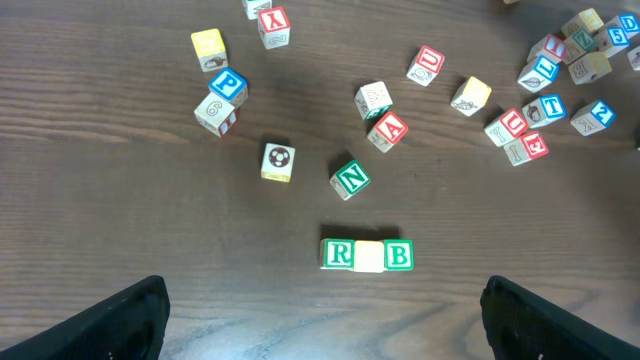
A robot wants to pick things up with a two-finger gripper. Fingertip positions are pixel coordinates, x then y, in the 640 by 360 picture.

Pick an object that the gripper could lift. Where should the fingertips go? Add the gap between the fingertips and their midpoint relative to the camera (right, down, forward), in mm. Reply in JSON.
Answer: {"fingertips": [[509, 58], [553, 98]], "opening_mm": 80, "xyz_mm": [284, -139, 437]}

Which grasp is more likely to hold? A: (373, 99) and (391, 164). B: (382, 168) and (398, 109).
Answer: B

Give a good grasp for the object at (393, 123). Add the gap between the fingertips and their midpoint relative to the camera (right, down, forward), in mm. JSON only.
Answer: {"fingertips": [[362, 154], [405, 117]], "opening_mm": 74, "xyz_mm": [72, -53, 380]}

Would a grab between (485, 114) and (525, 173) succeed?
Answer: Yes

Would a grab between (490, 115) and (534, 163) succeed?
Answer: Yes

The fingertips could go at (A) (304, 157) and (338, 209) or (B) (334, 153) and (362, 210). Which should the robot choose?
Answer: B

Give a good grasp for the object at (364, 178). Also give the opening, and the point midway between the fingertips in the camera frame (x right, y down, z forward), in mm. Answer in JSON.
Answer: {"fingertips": [[326, 174], [367, 191]], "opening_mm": 49, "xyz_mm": [27, 3, 358]}

